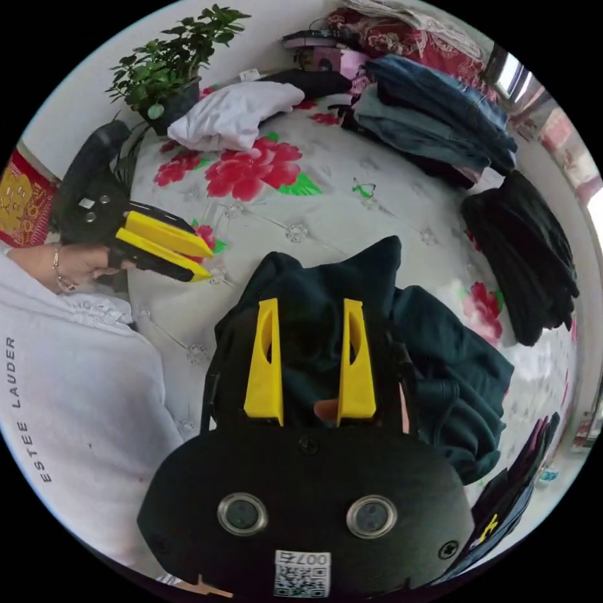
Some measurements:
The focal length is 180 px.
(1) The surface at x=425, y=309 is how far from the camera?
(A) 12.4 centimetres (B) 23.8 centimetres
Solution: B
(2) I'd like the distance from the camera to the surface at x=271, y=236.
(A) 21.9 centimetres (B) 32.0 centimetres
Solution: B
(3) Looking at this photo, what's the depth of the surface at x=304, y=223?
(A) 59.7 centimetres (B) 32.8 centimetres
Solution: B
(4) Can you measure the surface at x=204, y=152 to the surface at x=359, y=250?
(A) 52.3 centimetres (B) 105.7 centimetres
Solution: A
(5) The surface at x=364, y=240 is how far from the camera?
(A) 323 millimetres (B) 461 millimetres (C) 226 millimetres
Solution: A
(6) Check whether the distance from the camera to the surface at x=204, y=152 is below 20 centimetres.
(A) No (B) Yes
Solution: A
